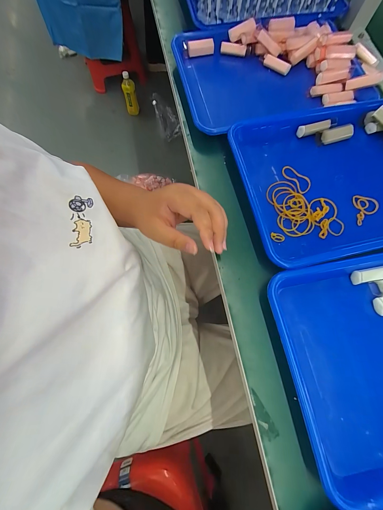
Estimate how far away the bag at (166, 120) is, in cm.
127.1
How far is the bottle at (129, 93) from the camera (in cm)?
124.4
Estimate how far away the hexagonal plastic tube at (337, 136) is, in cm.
38.1
